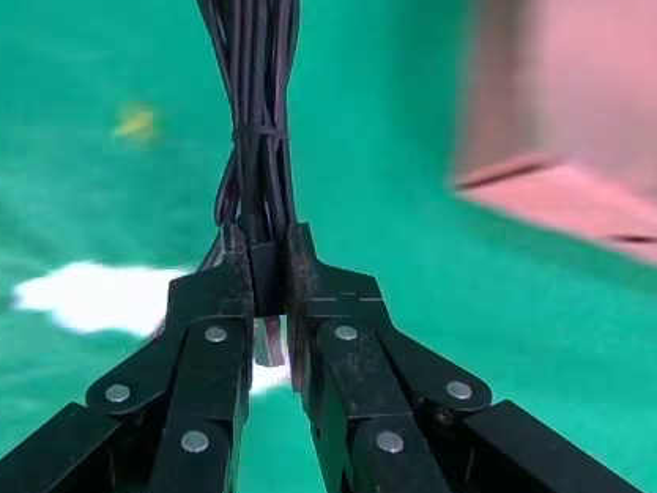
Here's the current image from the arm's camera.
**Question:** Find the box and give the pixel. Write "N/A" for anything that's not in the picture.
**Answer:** [651, 68]

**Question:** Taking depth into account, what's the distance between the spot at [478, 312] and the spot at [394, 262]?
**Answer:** 51 mm

